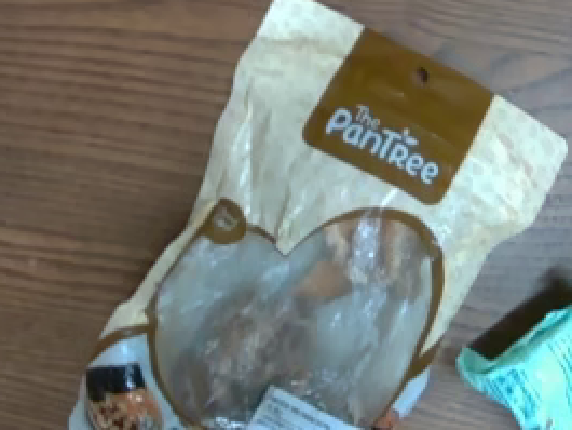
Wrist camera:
(1) The spot at pixel (419, 396): more than 160 mm from the lens or not? Answer yes or no.
Solution: yes
(2) Please tell me whether the spot at pixel (3, 422) or the spot at pixel (335, 124) is farther from the camera.
Solution: the spot at pixel (3, 422)
(3) what depth is the spot at pixel (48, 126) at
Solution: 358 mm
(4) Does the spot at pixel (342, 221) lie farther from the camera than the spot at pixel (85, 184)? Answer yes or no.
Solution: no
